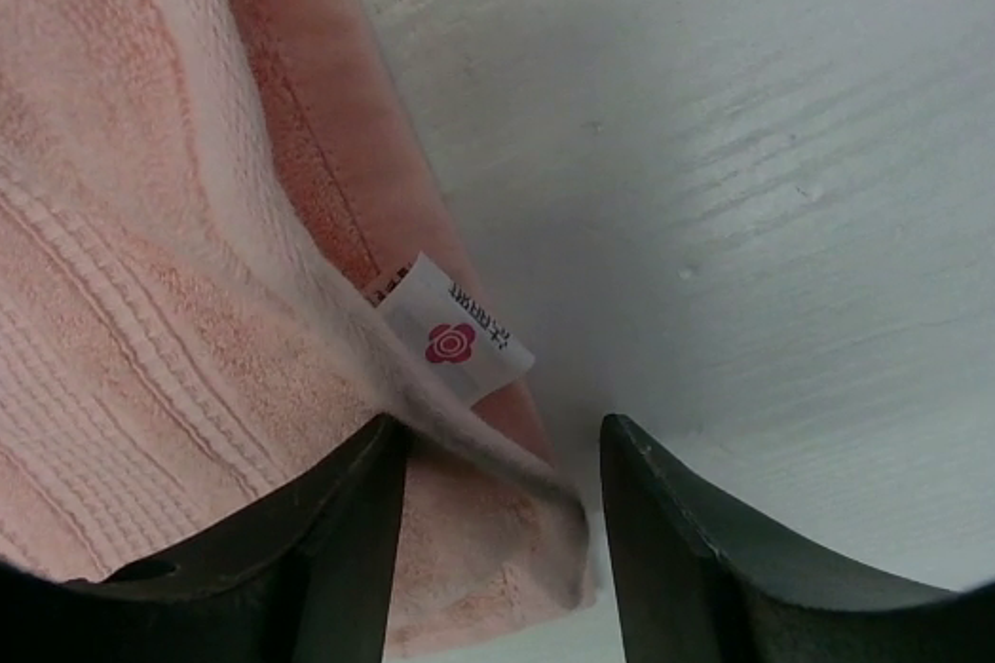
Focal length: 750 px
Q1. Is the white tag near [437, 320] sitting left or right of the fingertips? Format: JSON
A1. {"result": "left"}

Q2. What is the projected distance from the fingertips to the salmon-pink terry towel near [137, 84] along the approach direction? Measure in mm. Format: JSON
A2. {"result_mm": 28}

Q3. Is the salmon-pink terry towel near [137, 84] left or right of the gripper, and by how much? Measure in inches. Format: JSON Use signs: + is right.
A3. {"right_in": -2.3}

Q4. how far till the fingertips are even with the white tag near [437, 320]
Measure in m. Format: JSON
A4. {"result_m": 0.007}

